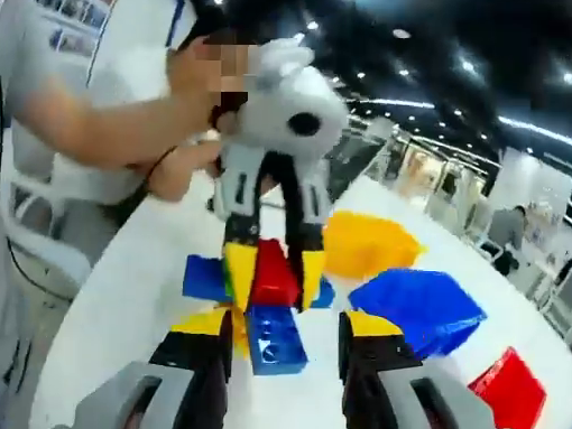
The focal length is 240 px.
Looking at this photo, is the red block at <274, 270> or the blue block at <277, 338> farther from where the picture was taken?
=> The red block.
How far do you reckon the red block at <274, 270> is from the spot at pixel <239, 285>? I need it in inches.
=> Around 1.2 inches.
Farther one, the spot at pixel <153, 351> or the spot at pixel <429, 273>?
=> The spot at pixel <429, 273>.
quick q: the spot at pixel <274, 242> farther from cam than the spot at pixel <308, 115>? Yes or no?
=> Yes.
Taking depth into account, what's the distance between the spot at pixel <153, 351> and the blue block at <277, 338>? I need it in inches.
=> Around 4.7 inches.
How much greater is the camera distance to the spot at pixel <239, 285> than to the spot at pixel <357, 386>? I need it in inches.
=> Around 3.5 inches.
